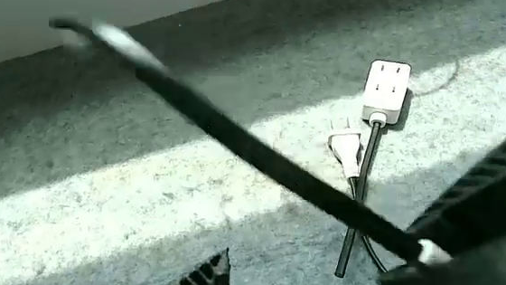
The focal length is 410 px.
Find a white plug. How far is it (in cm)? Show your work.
Pixel: (388, 77)
Endpoints: (365, 88), (404, 98)
Size in pixels = √((404 − 365)² + (98 − 88)²) = 40 px
Physical size ≈ 2.9 cm
Distance = focal length × physical size / size in pixels = 410 × 2.9 / 40 = 29.7 cm
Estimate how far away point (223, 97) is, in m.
0.347
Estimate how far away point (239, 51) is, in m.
0.378
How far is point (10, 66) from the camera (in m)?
0.402
